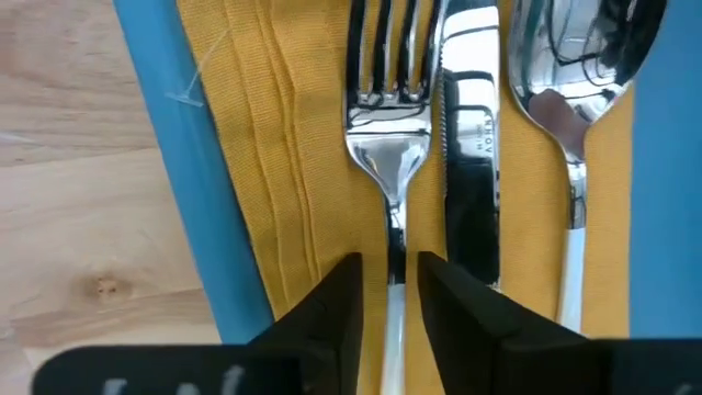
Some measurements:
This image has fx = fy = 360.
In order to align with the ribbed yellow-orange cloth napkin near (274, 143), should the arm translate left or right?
Left
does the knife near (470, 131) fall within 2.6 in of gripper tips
Yes
